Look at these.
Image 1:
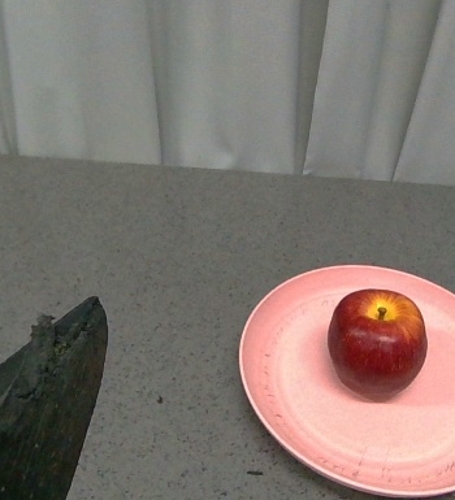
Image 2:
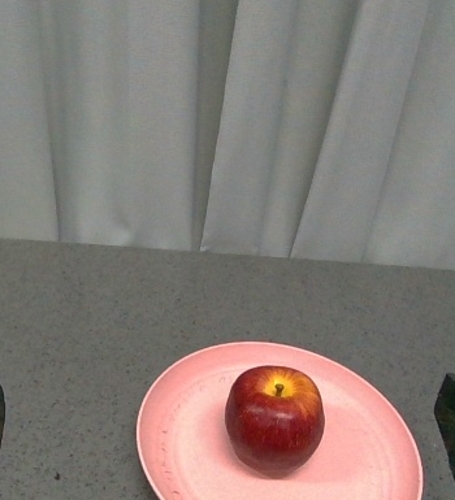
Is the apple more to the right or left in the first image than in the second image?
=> right
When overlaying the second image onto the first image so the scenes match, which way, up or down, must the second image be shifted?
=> up
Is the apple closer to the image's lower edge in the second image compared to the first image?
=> yes
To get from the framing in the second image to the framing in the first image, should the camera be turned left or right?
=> left
